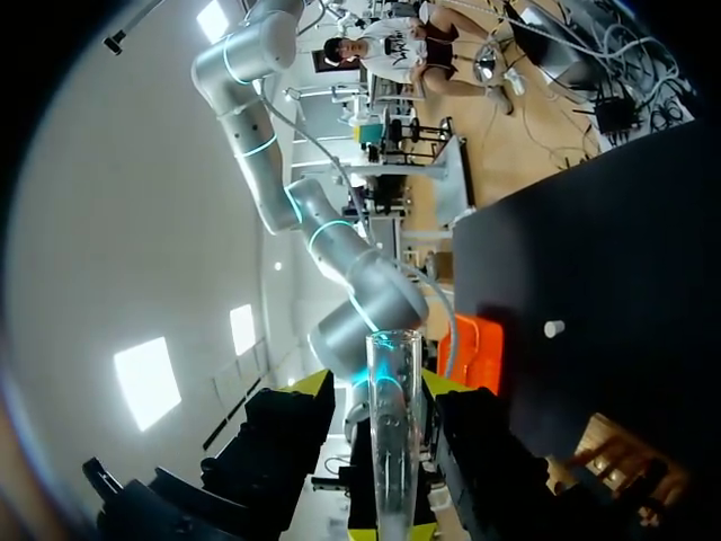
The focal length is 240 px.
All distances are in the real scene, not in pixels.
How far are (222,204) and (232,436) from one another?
279.3cm

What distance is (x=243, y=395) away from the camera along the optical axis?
2.584 meters

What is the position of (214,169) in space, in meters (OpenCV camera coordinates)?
(-1.838, -1.310, 2.110)

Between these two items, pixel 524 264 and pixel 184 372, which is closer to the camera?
pixel 524 264

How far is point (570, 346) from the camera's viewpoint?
229 mm

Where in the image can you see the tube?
(394, 428)

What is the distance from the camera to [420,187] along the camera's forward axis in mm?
3434

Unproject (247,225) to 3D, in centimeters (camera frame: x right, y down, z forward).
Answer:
(-186.0, -83.4, 313.9)

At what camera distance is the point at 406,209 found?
14.815 ft

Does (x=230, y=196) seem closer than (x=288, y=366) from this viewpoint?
Yes

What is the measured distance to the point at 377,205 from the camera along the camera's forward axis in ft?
15.220

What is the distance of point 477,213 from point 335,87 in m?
4.946

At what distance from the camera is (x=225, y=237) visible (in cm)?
253.5

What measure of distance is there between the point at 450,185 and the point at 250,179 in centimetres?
210.7

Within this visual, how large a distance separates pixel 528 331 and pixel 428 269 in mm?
2093

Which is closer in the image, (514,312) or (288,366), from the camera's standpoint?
(514,312)

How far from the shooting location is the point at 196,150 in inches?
66.35

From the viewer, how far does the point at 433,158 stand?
271.5cm
